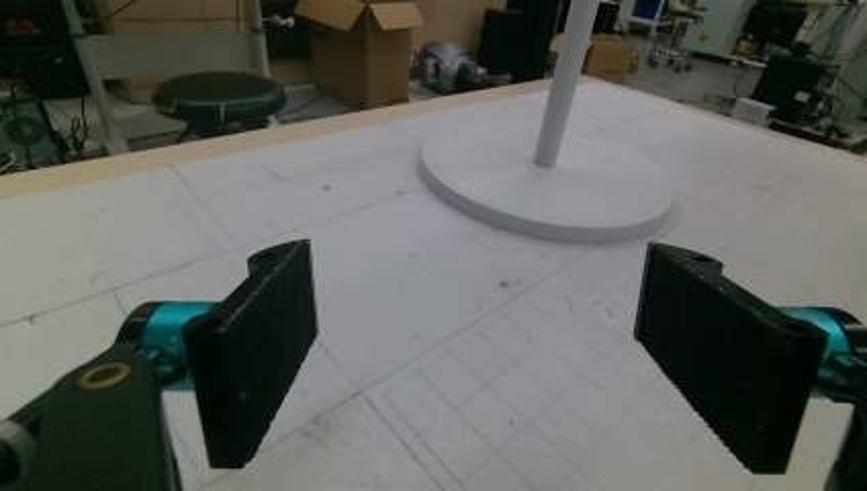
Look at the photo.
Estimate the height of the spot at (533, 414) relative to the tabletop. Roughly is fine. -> 0 centimetres
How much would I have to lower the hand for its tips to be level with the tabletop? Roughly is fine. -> 9 centimetres
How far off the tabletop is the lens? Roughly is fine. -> 16 centimetres
